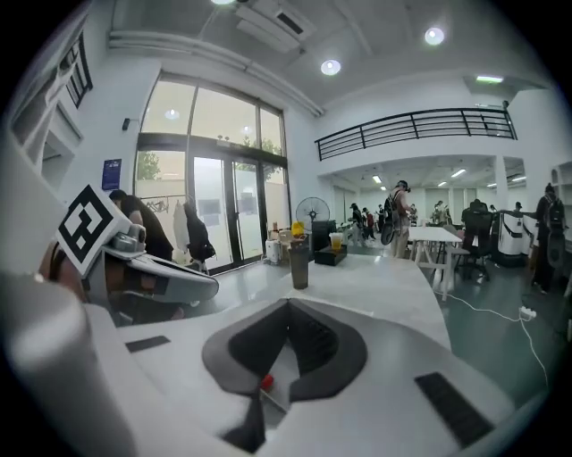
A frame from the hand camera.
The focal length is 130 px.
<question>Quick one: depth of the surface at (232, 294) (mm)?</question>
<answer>1829 mm</answer>
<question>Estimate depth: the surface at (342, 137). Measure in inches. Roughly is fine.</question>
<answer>138 in</answer>
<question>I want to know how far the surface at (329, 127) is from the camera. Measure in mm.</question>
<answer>3730 mm</answer>
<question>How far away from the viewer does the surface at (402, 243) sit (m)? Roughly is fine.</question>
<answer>1.98 m</answer>
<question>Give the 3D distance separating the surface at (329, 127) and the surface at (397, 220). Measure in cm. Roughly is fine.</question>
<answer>380 cm</answer>
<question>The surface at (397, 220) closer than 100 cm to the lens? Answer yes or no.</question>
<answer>no</answer>
